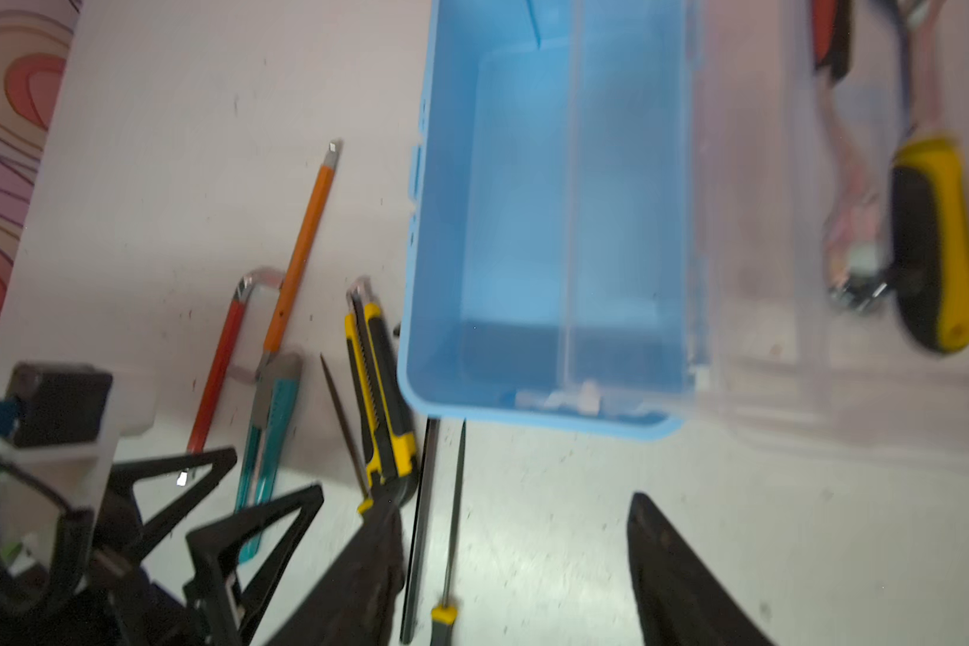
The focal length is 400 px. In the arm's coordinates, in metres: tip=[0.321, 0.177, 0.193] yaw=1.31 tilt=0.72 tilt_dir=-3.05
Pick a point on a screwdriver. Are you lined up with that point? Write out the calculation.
Screwdriver: at (445, 612)
Going straight down, the gripper lands at: (582, 427)
Gap right in the picture ≈ -0.094 m
Gap up in the picture ≈ -0.111 m
Picture right, in the arm's axes = (cos(yaw), sin(yaw)) = (cos(1.31), sin(1.31)) = (0.258, 0.966)
Picture up, in the arm's axes = (-sin(yaw), cos(yaw)) = (-0.966, 0.258)
Move = gap right × picture right + gap up × picture up = -0.094 × (0.258, 0.966) + (-0.111) × (-0.966, 0.258) = (0.083, -0.119) m
New position = tip + move = (0.321, 0.177) + (0.083, -0.119) = (0.404, 0.058) m
Distance to move = √(0.083² + (-0.119)²) = 0.145 m
Lined up (within 0.02 m)? 0.145 ≥ 0.02, so no
